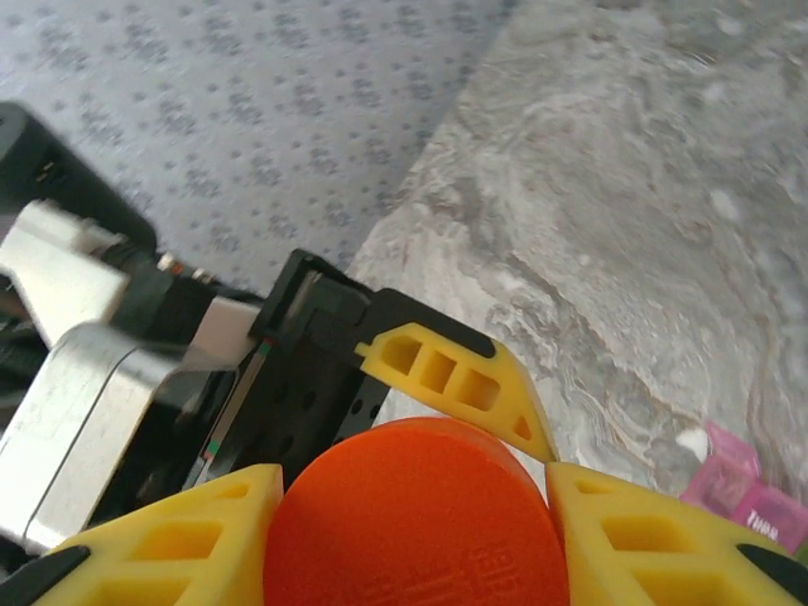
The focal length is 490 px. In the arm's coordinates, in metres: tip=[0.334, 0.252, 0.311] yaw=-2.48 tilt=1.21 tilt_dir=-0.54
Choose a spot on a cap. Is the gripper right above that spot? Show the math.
Cap: at (410, 518)
Going straight down, the gripper lands at: (411, 490)
Gap right in the picture ≈ 0.010 m
Gap up in the picture ≈ -0.008 m
Picture right, in the arm's axes = (cos(yaw), sin(yaw)) = (cos(-2.48), sin(-2.48)) = (-0.789, -0.614)
Picture up, in the arm's axes = (-sin(yaw), cos(yaw)) = (0.614, -0.789)
Move = gap right × picture right + gap up × picture up = 0.010 × (-0.789, -0.614) + (-0.008) × (0.614, -0.789) = (-0.013, 0.000) m
Target = tip + move = (0.334, 0.252) + (-0.013, 0.000) = (0.321, 0.252) m
Length of the move = √((-0.013)² + 0.000²) = 0.013 m
Lined up (within 0.02 m)? 0.013 < 0.02, so yes
